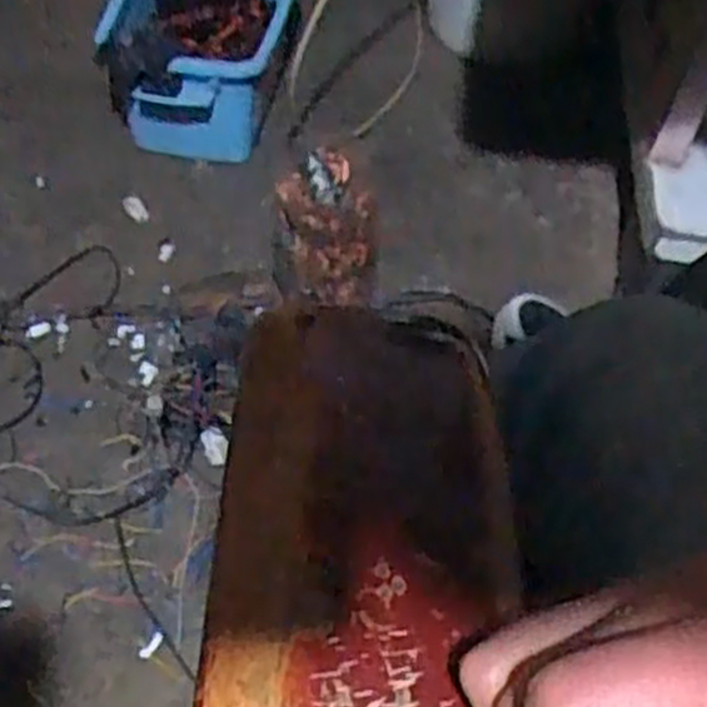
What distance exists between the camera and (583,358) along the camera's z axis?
1.565 ft

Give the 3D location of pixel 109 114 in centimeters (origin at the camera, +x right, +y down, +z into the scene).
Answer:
(-26.5, -25.9, 106.3)

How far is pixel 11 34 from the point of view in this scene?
3.468ft

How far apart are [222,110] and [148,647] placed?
20.84 inches

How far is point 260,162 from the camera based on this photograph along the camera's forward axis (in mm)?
1053

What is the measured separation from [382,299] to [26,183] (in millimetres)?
389

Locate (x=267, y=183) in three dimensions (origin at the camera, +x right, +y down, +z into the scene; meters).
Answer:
(-0.091, -0.179, 1.038)

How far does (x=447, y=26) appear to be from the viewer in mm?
1307

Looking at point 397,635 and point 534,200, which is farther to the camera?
point 534,200

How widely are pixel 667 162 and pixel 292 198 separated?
43.9 centimetres

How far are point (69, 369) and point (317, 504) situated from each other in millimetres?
711

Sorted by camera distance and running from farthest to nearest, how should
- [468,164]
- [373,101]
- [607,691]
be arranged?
[373,101], [468,164], [607,691]

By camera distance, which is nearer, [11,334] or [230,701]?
[230,701]

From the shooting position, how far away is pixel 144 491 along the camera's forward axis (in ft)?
2.831

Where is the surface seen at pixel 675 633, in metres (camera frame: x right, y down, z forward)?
(0.064, 0.056, 0.200)

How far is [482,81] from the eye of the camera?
4.878ft

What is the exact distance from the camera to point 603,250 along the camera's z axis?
113.4 cm

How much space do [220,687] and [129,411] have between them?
702mm

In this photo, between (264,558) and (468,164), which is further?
(468,164)

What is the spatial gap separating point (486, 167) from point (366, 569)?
3.198 feet

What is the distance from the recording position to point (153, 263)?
3.268 ft

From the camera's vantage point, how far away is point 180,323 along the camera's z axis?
96.4 centimetres

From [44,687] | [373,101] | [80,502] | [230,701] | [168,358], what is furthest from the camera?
[373,101]
